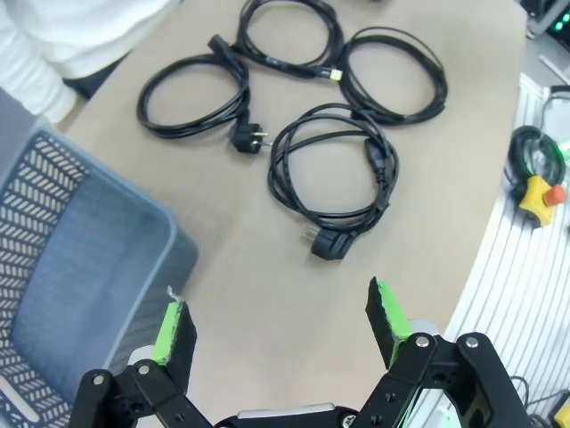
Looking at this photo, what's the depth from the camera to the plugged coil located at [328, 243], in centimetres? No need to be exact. Approximately 35 cm.
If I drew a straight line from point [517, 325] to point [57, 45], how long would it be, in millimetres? ~958 mm
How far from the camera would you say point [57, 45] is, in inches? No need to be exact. The camera is 15 in from point [57, 45].
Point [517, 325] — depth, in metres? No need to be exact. Depth: 0.49 m.
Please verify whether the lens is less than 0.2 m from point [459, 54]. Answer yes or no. No.
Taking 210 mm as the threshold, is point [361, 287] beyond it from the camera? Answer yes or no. Yes.
